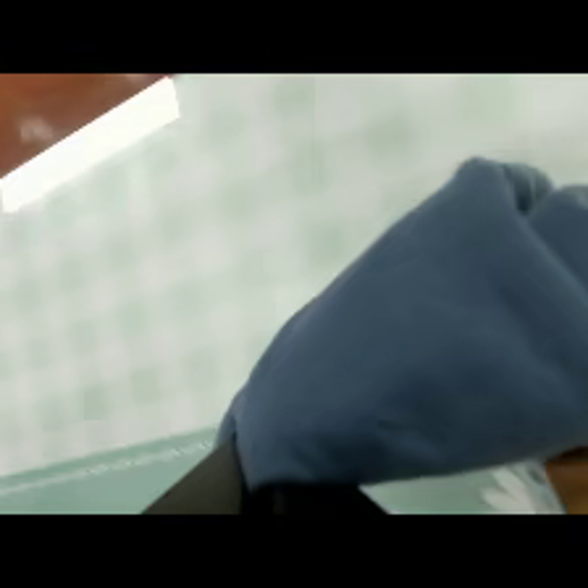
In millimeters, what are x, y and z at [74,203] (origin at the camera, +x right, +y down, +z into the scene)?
(-214, -146, 712)

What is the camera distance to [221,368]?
61.2 centimetres

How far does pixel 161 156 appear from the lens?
25.42 inches

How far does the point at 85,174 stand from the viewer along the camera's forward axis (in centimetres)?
70.3

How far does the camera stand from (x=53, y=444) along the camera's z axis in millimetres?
735

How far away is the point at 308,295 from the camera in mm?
559

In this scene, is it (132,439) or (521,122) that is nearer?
(521,122)

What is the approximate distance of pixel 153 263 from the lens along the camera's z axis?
2.144 ft

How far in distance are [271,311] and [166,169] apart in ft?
0.66

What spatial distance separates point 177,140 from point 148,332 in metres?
0.21

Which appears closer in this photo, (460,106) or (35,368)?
(460,106)

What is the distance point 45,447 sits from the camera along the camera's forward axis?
74.2cm

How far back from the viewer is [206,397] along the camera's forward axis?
2.039 feet

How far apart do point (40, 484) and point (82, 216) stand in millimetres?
333

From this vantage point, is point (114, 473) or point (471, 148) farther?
point (114, 473)

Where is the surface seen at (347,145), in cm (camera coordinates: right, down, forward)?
(8.3, -16.3, 54.0)

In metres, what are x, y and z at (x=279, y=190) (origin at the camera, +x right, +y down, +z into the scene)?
(0.023, -0.131, 0.577)

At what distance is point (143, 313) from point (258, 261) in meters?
0.16

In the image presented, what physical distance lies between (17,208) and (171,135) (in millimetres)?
254

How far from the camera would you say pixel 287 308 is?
0.57 m

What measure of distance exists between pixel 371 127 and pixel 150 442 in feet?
1.29
